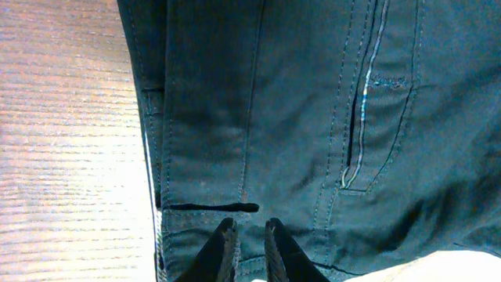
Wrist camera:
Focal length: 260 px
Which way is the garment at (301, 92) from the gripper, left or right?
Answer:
right
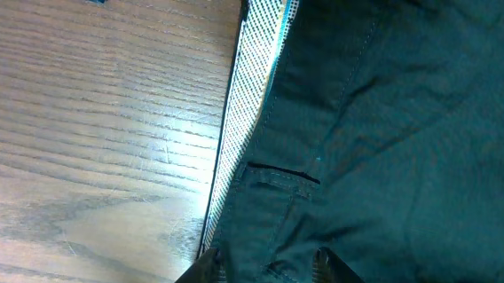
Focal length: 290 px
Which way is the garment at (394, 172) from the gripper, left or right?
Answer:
right
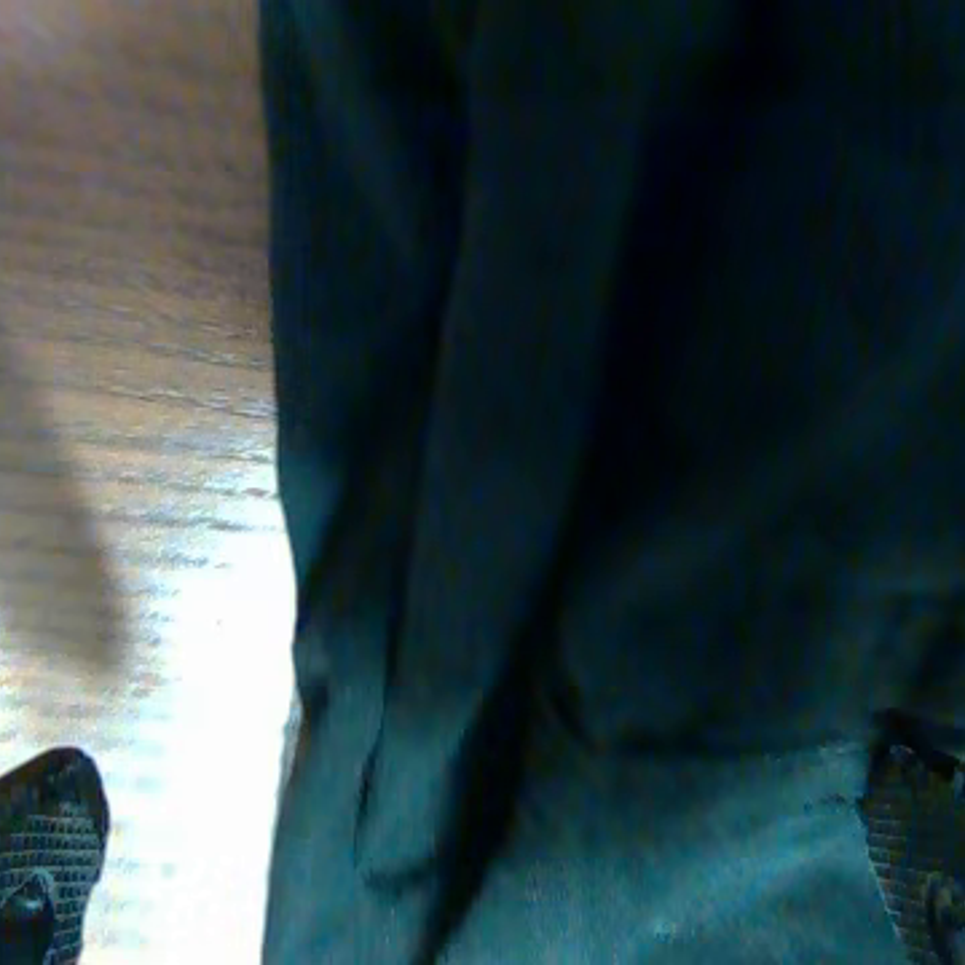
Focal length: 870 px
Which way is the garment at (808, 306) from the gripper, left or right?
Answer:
right
